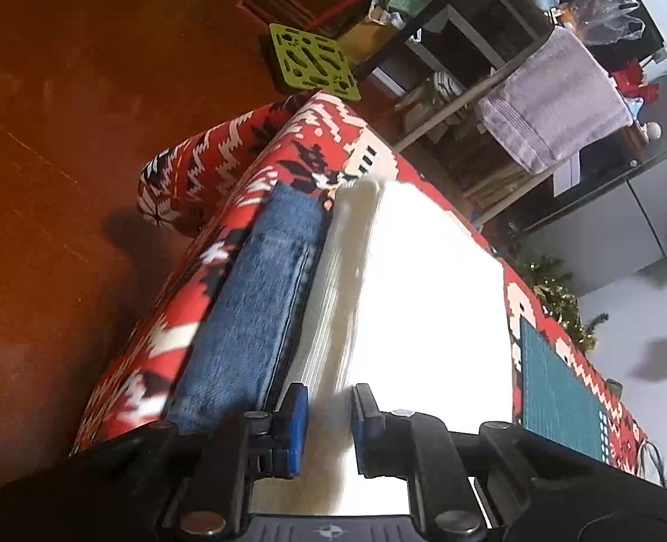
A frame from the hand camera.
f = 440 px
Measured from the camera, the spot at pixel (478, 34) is 1471 mm away.
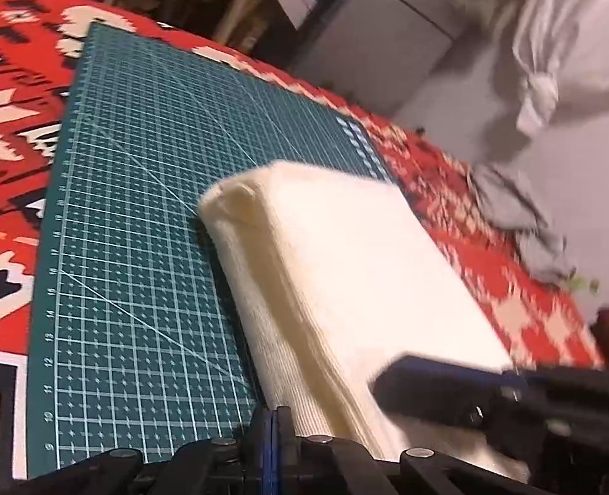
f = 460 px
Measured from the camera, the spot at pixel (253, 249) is 185 mm away.
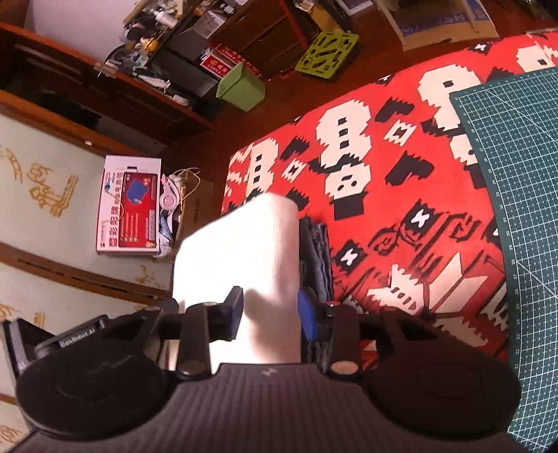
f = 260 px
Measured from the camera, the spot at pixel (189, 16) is 1063 mm away.
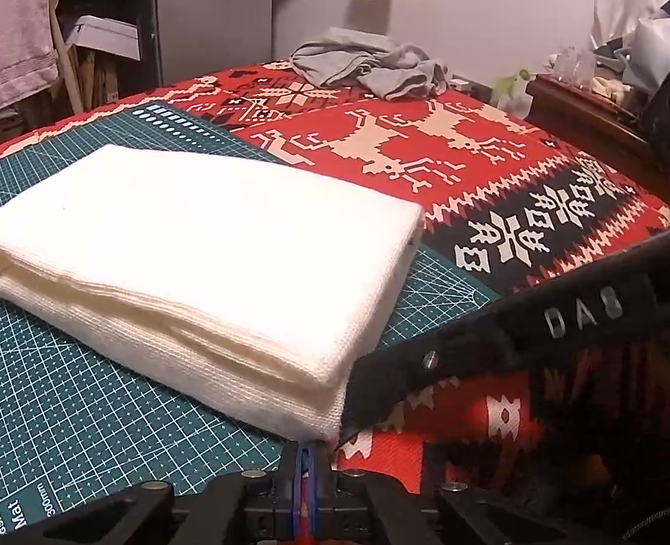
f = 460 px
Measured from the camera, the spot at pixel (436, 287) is 251 mm away.
